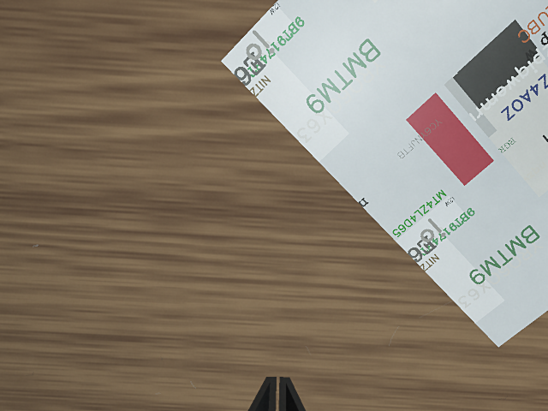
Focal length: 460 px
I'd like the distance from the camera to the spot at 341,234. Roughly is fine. about 328mm
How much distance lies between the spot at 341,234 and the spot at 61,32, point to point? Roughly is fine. about 227mm
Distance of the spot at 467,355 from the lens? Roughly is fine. about 358mm
